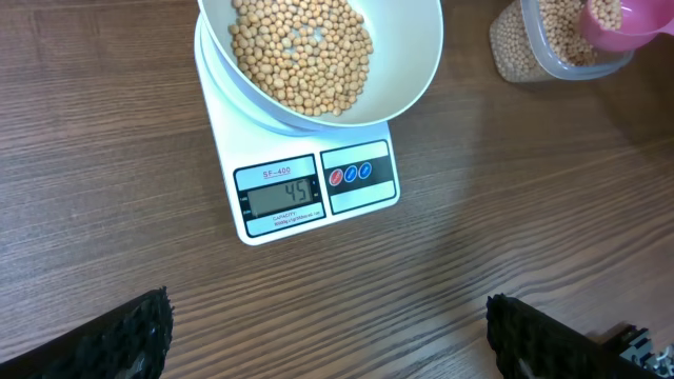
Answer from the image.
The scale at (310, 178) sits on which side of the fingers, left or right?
Left.
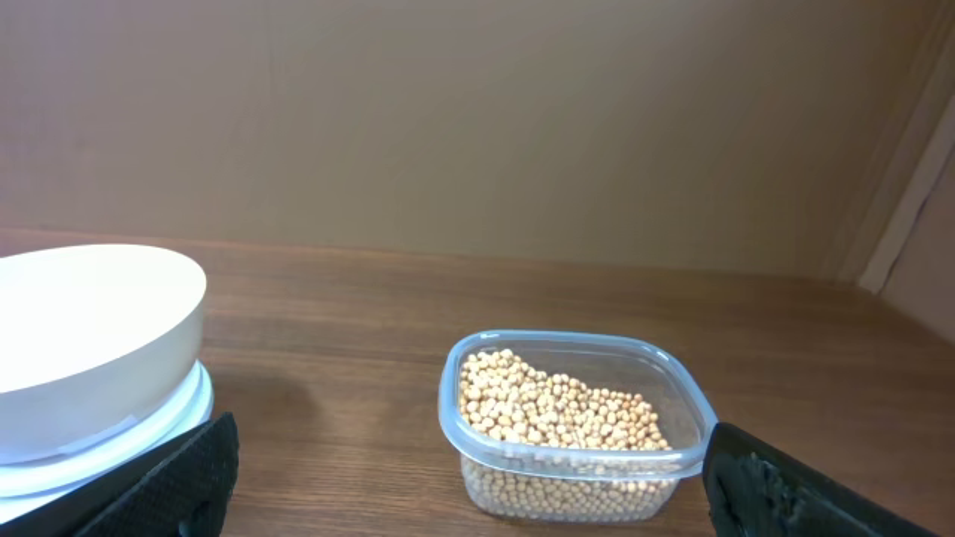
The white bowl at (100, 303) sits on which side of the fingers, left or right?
Left.
